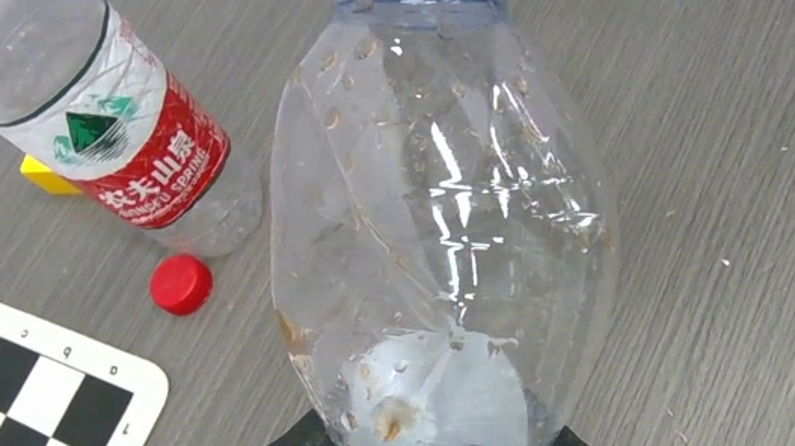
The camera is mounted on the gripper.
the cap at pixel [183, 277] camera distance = 33.9 centimeters
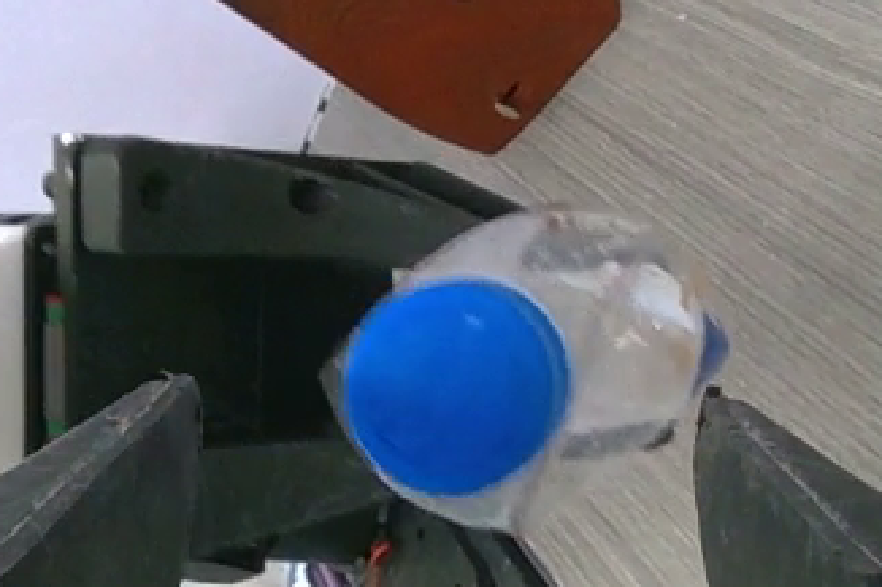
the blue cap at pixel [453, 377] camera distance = 15.7 centimeters
